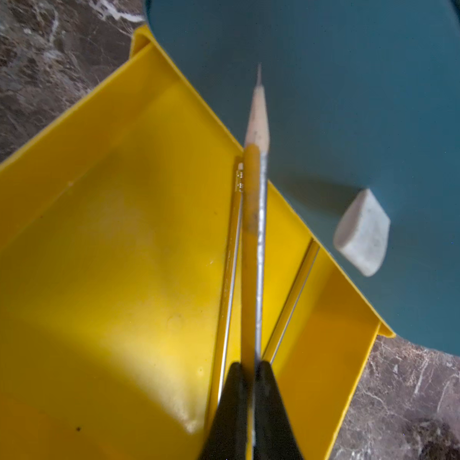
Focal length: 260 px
Before the grasp: does the white eraser at x=362, y=230 fit within a 4cm grip aperture? Yes or no?
=> yes
Find which of the white eraser at x=362, y=230 and the pulled-out yellow drawer at x=55, y=286 lies farther from the camera. Reply in plain English.
=> Of the white eraser at x=362, y=230 and the pulled-out yellow drawer at x=55, y=286, the one with the larger depth is the pulled-out yellow drawer.
